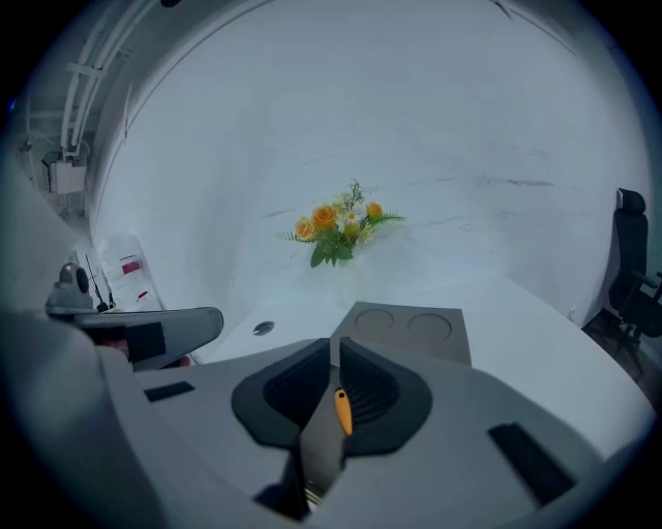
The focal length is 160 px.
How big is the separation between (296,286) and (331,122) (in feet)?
1.529

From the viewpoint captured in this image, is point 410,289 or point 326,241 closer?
point 326,241

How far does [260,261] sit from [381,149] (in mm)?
462

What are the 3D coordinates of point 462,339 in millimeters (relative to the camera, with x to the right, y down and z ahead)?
(204, 121, 193)

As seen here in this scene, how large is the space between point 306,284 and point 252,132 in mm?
476

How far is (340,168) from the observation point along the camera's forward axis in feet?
1.138

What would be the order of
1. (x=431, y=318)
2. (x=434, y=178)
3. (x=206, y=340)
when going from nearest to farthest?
1. (x=206, y=340)
2. (x=431, y=318)
3. (x=434, y=178)

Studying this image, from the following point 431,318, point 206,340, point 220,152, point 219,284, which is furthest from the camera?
point 219,284

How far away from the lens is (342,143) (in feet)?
1.064

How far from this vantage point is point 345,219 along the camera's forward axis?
0.263 meters

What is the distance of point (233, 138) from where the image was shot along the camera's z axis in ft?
1.128

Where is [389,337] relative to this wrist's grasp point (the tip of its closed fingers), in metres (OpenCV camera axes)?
(0.101, 0.074, 0.142)

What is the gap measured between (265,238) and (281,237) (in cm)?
5.5

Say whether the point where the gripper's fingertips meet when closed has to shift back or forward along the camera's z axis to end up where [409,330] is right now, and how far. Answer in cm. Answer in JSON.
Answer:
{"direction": "forward", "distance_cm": 14.5}

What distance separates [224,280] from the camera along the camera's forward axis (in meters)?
0.513

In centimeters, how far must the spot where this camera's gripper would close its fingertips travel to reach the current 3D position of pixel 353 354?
2.6

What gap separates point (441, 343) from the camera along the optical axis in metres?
0.203

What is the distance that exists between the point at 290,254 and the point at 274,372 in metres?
0.401

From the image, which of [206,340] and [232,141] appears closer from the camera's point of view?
[206,340]

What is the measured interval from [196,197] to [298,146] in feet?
1.334

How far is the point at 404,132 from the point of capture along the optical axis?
0.964ft

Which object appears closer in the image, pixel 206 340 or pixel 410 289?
pixel 206 340

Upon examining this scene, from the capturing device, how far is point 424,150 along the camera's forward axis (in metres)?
0.301

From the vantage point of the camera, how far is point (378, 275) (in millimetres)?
427

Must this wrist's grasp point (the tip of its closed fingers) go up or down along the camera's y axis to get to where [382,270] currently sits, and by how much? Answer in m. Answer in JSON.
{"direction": "up", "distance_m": 0.035}

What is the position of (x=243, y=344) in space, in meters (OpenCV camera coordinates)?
(-0.243, 0.216, 0.356)

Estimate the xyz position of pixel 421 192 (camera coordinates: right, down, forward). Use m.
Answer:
(0.214, -0.175, 0.338)
